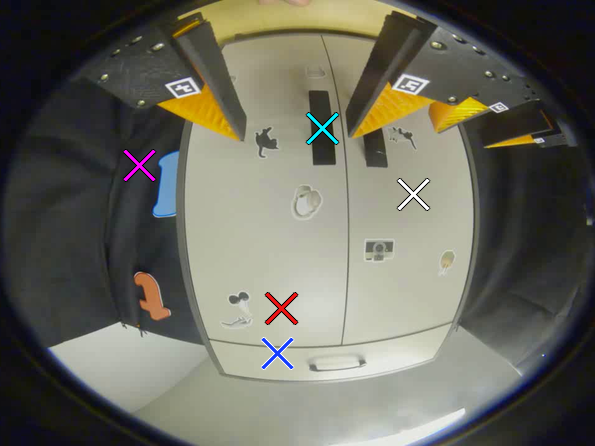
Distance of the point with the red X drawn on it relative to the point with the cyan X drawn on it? Looks like 29.5 centimeters.
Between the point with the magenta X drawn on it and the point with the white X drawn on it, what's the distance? Roughly 91.5 centimeters in a straight line.
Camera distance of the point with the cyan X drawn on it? The depth is 24.0 centimeters.
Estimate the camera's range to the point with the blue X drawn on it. That's 27.8 centimeters.
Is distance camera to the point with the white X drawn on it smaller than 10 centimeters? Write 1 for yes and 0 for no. 0
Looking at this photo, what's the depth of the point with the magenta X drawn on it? 59.1 centimeters or so.
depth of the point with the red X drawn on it It's roughly 26.8 centimeters from the lens.
